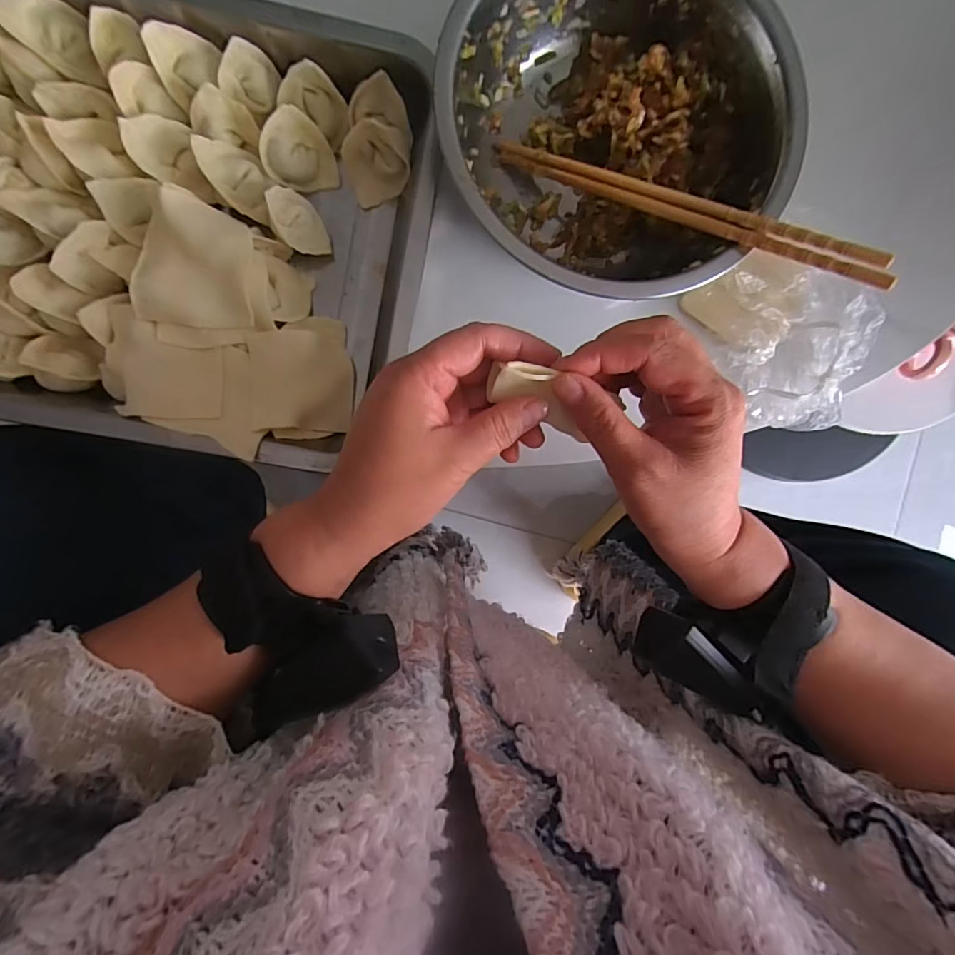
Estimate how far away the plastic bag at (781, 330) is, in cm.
33.0
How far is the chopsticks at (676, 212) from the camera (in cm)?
29.1
